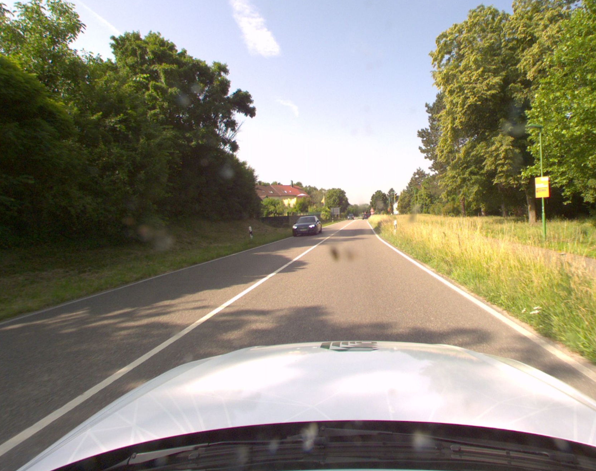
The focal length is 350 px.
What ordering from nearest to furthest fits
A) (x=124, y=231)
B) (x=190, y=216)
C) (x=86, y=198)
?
(x=86, y=198)
(x=124, y=231)
(x=190, y=216)

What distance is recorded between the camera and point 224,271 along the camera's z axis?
1029cm

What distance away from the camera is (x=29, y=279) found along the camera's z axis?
35.3 ft

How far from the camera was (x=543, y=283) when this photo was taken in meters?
4.34

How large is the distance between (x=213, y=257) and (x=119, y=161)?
5246 millimetres

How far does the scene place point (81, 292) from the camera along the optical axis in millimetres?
8478

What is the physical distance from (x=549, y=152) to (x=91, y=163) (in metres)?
21.4

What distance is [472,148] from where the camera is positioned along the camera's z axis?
29096mm

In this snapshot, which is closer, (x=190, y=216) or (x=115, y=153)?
(x=115, y=153)

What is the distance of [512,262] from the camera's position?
6.05 m

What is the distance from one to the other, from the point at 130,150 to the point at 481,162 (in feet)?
82.9

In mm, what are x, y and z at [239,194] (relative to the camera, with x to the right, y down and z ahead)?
(-4516, -3355, 28582)

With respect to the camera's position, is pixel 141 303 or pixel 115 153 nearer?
pixel 141 303

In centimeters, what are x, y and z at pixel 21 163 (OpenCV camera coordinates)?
(-1002, -271, 1415)

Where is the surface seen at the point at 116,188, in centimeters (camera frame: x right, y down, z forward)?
(-699, -187, 1462)

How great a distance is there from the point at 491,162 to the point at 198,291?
23.3 metres

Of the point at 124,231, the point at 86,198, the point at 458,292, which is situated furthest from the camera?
the point at 124,231

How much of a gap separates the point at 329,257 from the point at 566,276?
298 inches

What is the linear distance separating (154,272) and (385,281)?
6.90m

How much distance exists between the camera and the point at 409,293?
20.9ft

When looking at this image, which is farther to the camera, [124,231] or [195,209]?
[195,209]

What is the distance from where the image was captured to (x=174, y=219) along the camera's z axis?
73.6 feet

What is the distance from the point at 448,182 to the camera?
1077 inches
